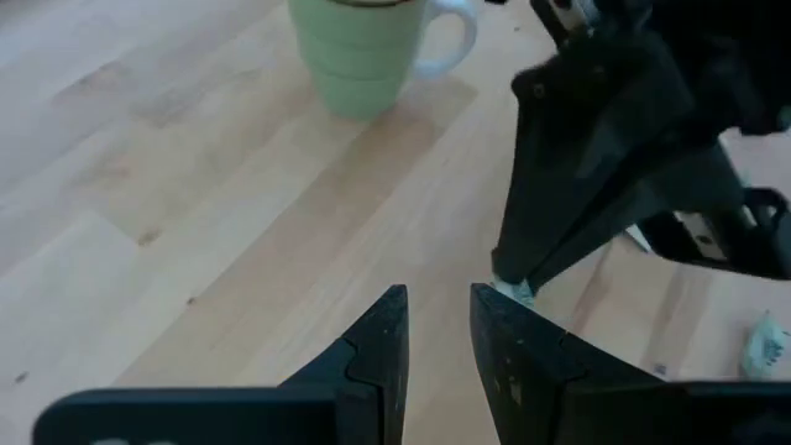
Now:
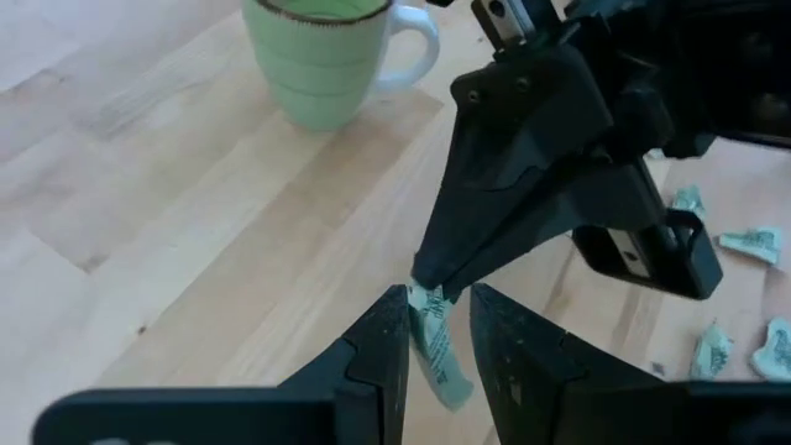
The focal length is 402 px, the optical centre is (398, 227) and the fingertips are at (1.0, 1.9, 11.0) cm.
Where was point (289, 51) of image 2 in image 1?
[330, 34]
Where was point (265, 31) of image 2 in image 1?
[306, 15]
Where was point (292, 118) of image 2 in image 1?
[331, 104]
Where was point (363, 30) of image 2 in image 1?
[403, 12]
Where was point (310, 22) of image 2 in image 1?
[351, 5]
